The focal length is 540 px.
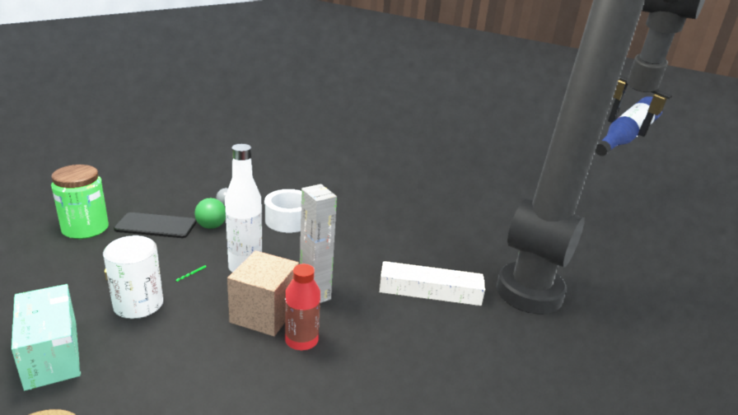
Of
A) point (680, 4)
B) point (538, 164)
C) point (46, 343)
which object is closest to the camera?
point (46, 343)

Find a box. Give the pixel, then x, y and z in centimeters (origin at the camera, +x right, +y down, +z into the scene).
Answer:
[260,292], at (-16.0, 12.6, 80.0)

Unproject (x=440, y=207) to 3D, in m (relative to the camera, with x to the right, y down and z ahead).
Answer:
(0.165, -0.001, 1.255)

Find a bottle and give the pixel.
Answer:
[302,309]

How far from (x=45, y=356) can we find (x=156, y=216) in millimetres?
439

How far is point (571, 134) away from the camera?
2.734 ft

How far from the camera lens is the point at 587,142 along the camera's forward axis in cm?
83.2

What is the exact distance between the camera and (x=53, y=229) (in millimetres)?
1045

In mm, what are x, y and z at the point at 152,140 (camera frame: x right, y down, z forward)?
(-584, -181, 1466)

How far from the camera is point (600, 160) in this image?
1.596 m

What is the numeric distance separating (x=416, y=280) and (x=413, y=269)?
0.102 ft

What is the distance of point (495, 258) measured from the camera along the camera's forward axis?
107.9 cm

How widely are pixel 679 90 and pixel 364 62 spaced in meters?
1.430

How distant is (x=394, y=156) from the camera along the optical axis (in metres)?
1.498

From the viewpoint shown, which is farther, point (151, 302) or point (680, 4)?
point (680, 4)

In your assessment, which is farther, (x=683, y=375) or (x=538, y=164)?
(x=538, y=164)

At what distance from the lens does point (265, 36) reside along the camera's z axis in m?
2.764

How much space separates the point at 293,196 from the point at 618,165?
0.981 meters

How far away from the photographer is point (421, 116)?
71.97 inches
